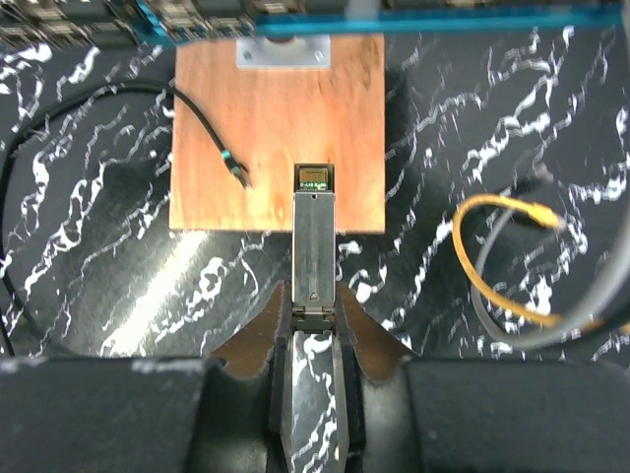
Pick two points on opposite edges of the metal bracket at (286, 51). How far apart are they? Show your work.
Real size ≈ 9.9 cm
Edges: (236, 51), (330, 51)
Size in pixels = 330 - 236 = 94 px
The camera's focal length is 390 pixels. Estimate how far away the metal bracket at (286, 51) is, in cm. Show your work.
Distance from the camera = focal length * real size / size in pixels = 390 * 9.9 / 94 = 41.1 cm
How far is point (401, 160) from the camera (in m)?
0.415
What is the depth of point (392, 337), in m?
0.092
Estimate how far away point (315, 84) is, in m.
0.406
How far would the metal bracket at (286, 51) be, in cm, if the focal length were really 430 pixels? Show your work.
Distance from the camera = focal length * real size / size in pixels = 430 * 9.9 / 94 = 45.3 cm
